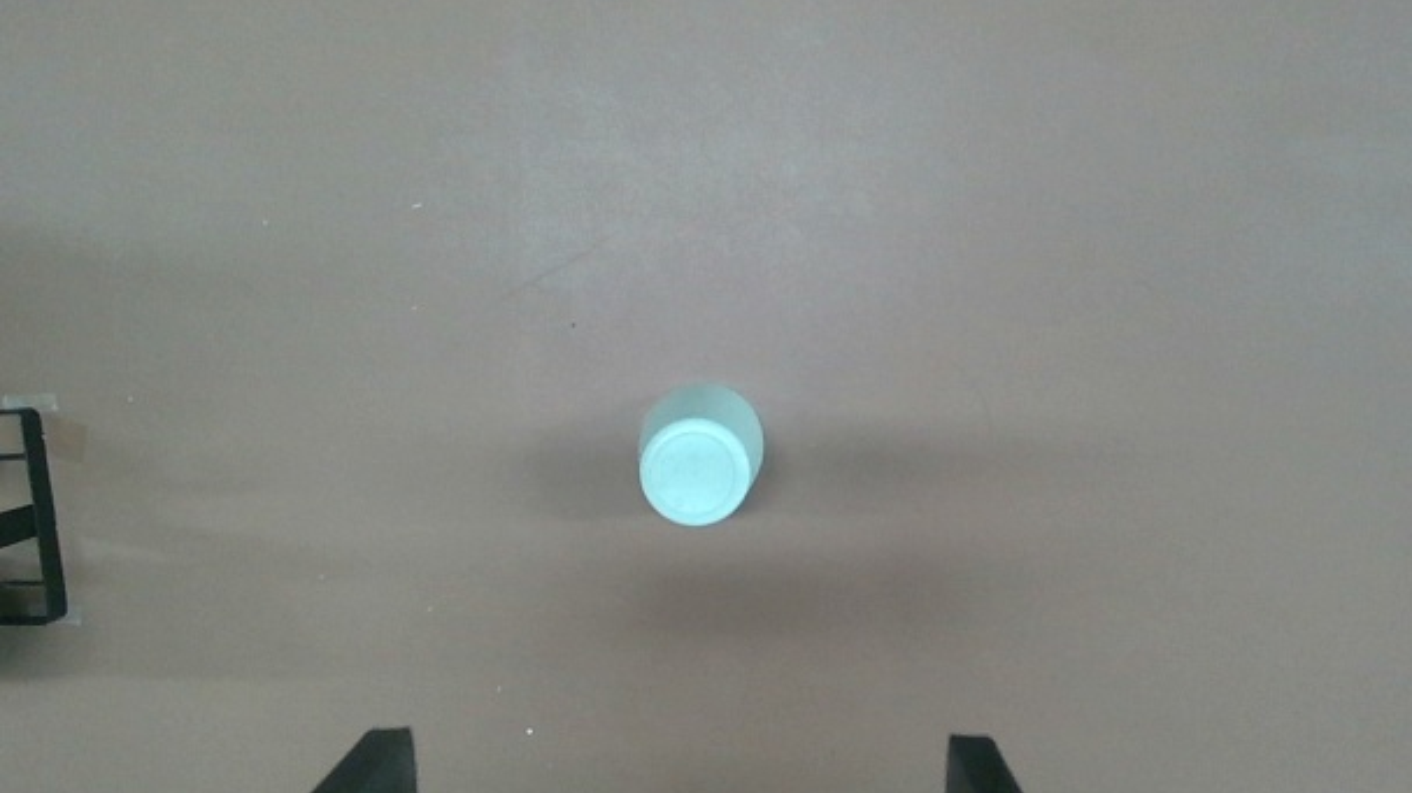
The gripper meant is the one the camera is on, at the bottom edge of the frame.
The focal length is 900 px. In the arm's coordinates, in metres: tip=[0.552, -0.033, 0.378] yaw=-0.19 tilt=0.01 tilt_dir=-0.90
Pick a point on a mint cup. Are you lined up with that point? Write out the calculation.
Mint cup: at (699, 461)
Going straight down, the gripper lands at: (721, 477)
Offset right in the image ≈ -0.011 m
Offset up in the image ≈ 0.009 m
Image right, in the arm's axes = (cos(yaw), sin(yaw)) = (cos(-0.19), sin(-0.19)) = (0.982, -0.189)
Image up, in the arm's axes = (-sin(yaw), cos(yaw)) = (0.189, 0.982)
Move = offset right · image right + offset up · image up = -0.011 · (0.982, -0.189) + 0.009 · (0.189, 0.982) = (-0.009, 0.011) m
Goal = tip + move = (0.552, -0.033) + (-0.009, 0.011) = (0.543, -0.022) m
Distance to move = √((-0.009)² + 0.011²) = 0.014 m
Lined up (within 0.02 m)? 0.014 < 0.02, so yes
